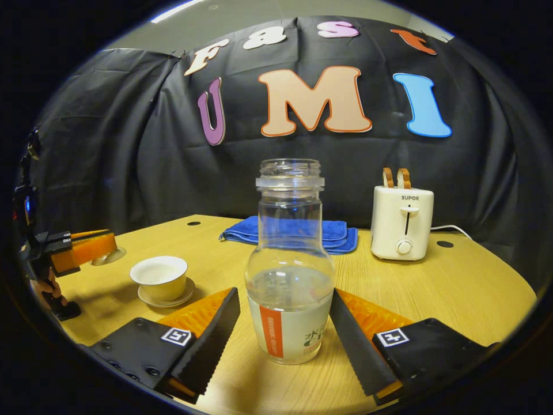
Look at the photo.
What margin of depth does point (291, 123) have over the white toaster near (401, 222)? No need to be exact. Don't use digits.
Twenty-eight centimetres
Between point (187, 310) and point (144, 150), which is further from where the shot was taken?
Point (144, 150)
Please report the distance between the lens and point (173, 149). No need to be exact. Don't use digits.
Eighty-two centimetres
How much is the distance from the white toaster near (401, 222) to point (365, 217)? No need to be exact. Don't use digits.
Twenty-six centimetres
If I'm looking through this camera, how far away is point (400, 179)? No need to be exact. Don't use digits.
Thirty-seven centimetres
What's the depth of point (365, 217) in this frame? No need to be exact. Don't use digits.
Fifty-four centimetres
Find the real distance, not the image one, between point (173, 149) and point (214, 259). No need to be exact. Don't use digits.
Seventy-seven centimetres
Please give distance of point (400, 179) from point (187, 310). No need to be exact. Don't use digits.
Forty-eight centimetres
